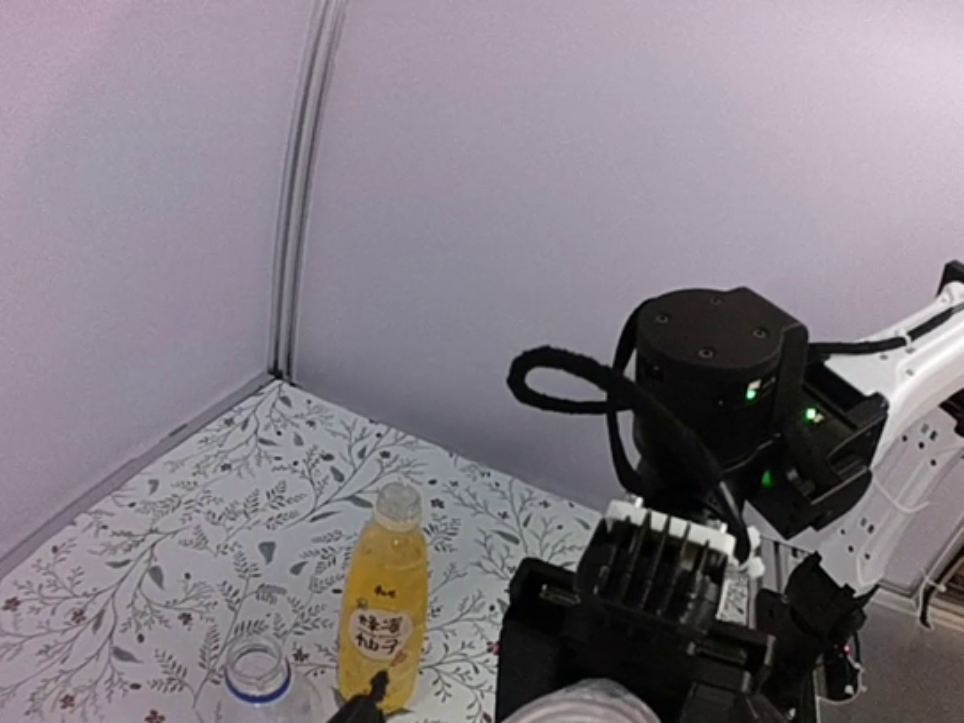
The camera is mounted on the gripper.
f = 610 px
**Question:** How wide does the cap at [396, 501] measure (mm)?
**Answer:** 28 mm

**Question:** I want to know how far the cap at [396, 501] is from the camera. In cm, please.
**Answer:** 36.6 cm

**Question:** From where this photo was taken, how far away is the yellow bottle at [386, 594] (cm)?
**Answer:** 37.7 cm

